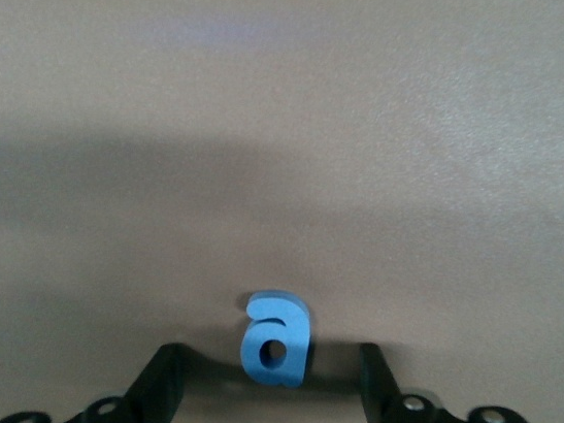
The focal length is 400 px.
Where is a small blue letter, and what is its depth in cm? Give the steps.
Pixel: (280, 317)
Opposite edges: (270, 383), (282, 291)
Size in pixels = √((282 − 270)² + (383 − 291)²) = 93 px
Actual size ≈ 3.4 cm
Depth = focal length × actual size / size in pixels = 400 × 3.4 / 93 = 14.6 cm
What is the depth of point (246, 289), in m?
0.150
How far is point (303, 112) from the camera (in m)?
0.140
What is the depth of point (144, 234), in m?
0.148
